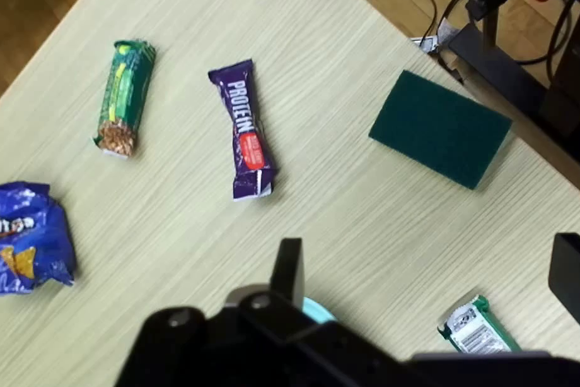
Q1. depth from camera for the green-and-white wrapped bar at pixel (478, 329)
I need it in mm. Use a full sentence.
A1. The green-and-white wrapped bar at pixel (478, 329) is at a depth of 381 mm.

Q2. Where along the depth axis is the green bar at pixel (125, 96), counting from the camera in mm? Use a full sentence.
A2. From the lens, the green bar at pixel (125, 96) is about 508 mm away.

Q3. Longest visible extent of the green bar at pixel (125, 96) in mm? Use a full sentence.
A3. In the real world, the longest dimension of the green bar at pixel (125, 96) is about 130 mm.

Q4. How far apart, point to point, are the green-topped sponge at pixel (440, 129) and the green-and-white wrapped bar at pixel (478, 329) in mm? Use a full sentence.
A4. The 3D distance between the green-topped sponge at pixel (440, 129) and the green-and-white wrapped bar at pixel (478, 329) comes to 173 mm.

